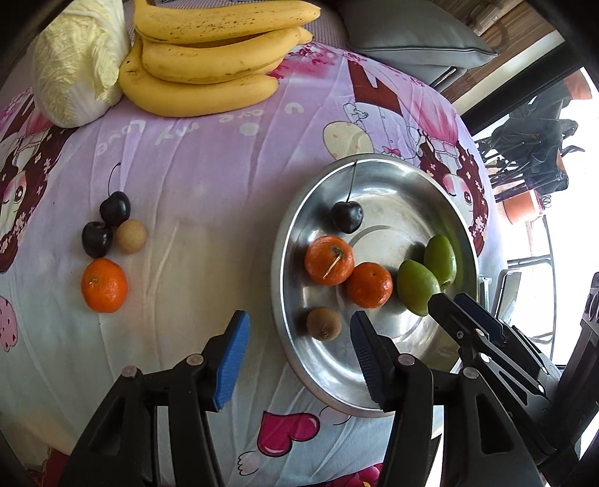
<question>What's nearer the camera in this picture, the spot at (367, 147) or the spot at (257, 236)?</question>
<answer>spot at (257, 236)</answer>
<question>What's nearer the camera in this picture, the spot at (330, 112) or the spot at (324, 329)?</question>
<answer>spot at (324, 329)</answer>
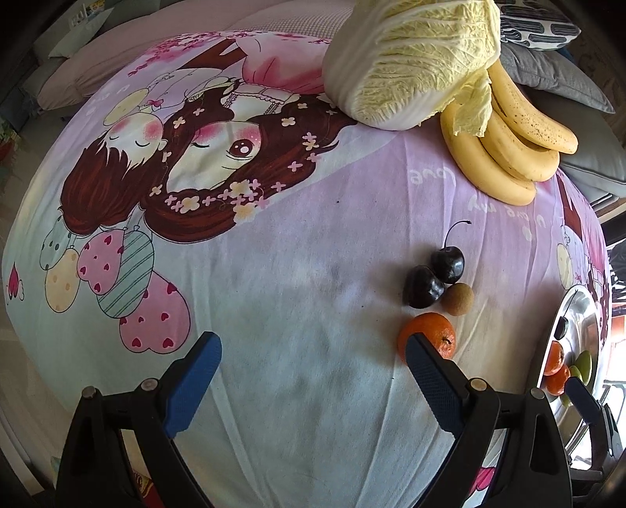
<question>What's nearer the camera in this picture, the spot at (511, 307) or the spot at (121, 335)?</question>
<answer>spot at (121, 335)</answer>
